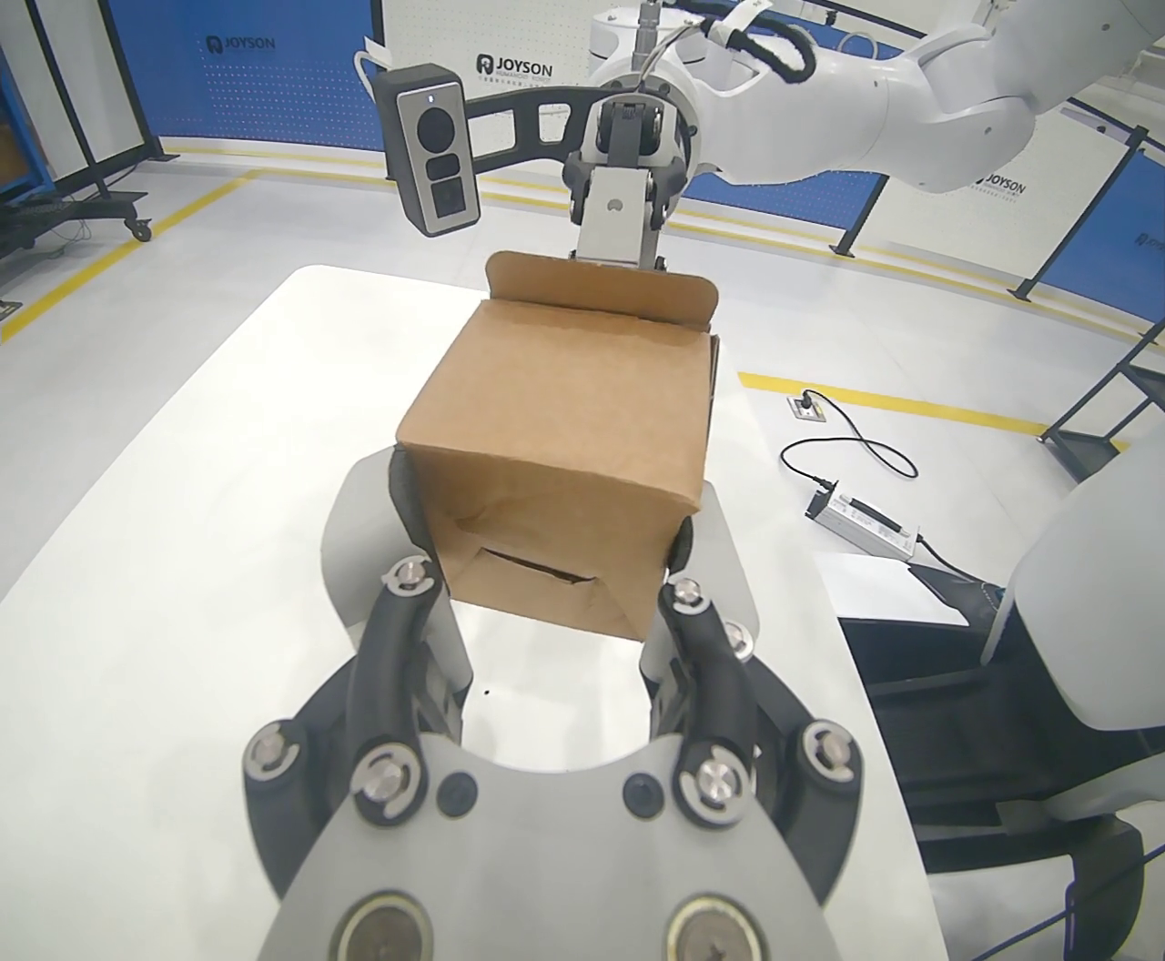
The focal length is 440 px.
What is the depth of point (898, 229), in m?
2.732
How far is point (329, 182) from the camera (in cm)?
244.1
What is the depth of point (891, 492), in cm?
135.1
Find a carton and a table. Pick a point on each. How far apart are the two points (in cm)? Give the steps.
Carton: at (563, 401), depth ≈ 11.7 cm
Table: at (182, 546), depth ≈ 29.8 cm
Gap across the image ≈ 27.6 cm
Depth gap = 29.8 - 11.7 = 18.1 cm
Distance = √(gap across the image² + depth gap²) = √(27.6² + 18.1²) = 33.0 cm
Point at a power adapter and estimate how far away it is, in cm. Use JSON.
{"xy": [865, 519], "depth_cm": 116.4}
